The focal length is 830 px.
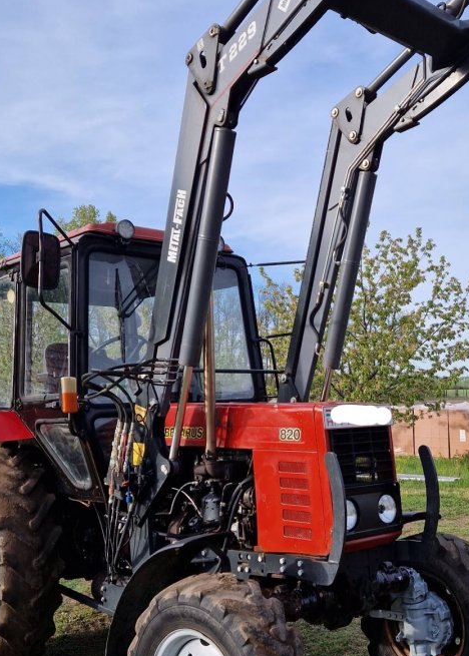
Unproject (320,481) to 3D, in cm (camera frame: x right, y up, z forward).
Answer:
(38, -68, 370)

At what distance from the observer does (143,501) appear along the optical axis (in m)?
4.31

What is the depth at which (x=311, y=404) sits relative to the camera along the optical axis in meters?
3.85

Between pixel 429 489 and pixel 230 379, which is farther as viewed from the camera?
pixel 230 379

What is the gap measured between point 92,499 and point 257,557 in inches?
50.1

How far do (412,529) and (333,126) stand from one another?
5757 millimetres

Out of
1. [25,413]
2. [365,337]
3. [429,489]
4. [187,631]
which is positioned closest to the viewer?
[187,631]

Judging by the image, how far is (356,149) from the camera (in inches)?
191

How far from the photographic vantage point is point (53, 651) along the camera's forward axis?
5.38m

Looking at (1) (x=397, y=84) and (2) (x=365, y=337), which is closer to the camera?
(1) (x=397, y=84)

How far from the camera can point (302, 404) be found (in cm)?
385

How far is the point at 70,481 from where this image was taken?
15.9 ft

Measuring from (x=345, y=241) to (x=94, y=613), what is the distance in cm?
344

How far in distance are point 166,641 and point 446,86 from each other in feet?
9.94

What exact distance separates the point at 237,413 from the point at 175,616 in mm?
1048

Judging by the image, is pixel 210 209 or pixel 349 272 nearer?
pixel 210 209

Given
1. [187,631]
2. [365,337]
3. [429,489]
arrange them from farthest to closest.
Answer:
[365,337]
[429,489]
[187,631]

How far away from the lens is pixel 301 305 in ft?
16.3

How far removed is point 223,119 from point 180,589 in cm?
218

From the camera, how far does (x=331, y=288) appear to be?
4.93 m

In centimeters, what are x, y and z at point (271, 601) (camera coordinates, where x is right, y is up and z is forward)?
(15, -110, 336)

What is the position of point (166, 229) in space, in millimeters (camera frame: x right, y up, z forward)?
(-350, 512, 4371)

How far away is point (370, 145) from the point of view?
4762 mm
